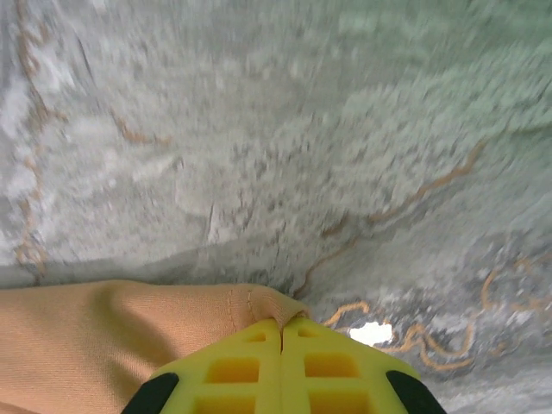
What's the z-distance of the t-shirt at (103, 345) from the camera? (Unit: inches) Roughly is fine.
4

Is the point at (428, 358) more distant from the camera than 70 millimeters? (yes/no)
yes

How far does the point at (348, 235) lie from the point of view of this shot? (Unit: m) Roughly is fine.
0.10

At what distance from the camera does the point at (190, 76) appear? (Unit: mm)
96

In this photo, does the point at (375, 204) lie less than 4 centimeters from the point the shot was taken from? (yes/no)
no

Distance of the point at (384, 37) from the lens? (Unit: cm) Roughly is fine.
9

